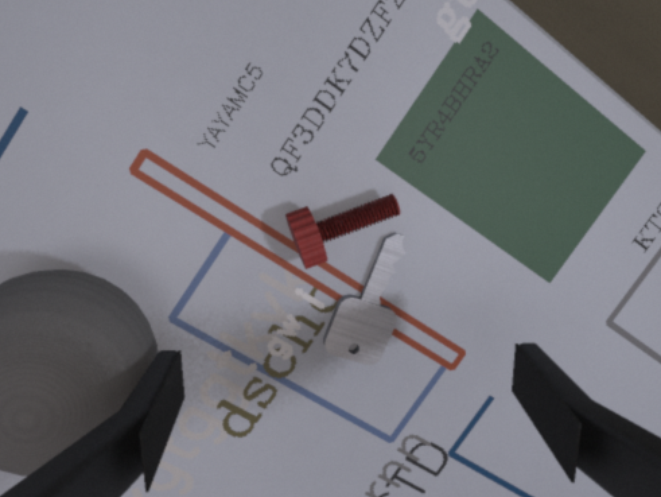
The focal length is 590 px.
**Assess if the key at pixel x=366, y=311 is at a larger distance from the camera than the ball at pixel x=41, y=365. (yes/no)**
yes

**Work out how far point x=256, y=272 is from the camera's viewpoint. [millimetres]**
201 mm

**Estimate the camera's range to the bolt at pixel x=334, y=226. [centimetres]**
18.9 cm

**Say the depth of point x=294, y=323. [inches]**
8.2 in

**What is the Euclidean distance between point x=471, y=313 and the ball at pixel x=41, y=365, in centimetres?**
14.6 cm

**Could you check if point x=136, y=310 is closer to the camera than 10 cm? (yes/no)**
no

